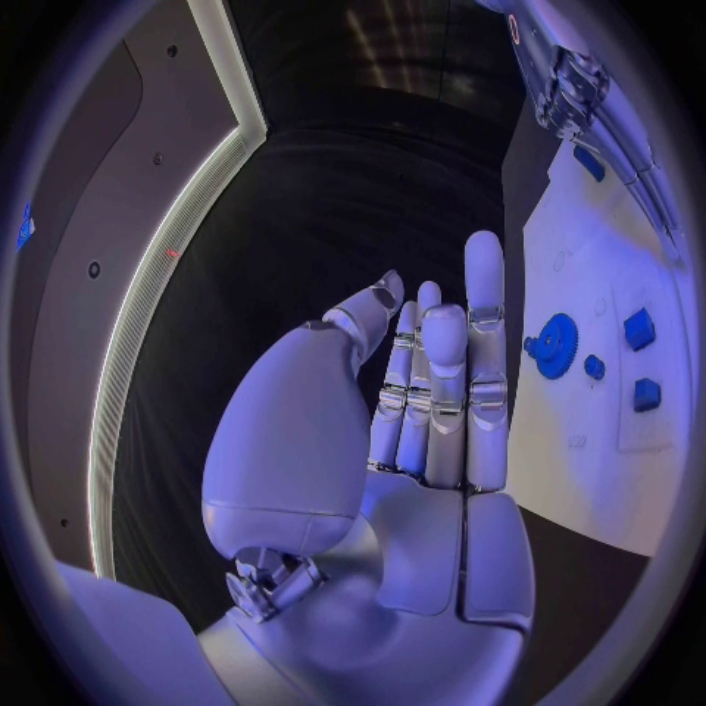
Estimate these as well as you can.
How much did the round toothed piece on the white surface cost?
The photo doesn't show what it cost, so I can't tell.
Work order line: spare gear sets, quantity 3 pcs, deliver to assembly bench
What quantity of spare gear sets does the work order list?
3 pcs
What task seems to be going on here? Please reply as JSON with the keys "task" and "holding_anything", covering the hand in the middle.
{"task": "possibly handling or sorting small blue parts on a white surface", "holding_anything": false}
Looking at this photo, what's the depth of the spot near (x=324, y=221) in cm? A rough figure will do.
87 centimeters
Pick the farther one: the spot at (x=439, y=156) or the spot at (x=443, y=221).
the spot at (x=439, y=156)
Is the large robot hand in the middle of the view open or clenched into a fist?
Mostly open
